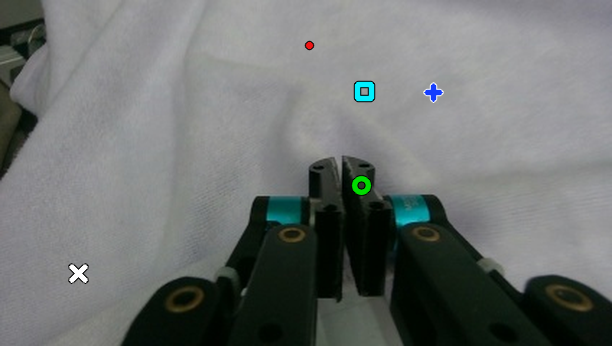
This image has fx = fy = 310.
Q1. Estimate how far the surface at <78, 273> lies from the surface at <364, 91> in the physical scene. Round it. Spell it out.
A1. six inches

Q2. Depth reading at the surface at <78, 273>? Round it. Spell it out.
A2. five inches

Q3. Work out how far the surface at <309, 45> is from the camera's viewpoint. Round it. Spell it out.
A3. seven inches

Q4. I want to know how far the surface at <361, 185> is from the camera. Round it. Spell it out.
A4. three inches

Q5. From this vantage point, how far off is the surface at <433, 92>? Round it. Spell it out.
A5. six inches

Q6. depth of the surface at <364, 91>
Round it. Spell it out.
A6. six inches

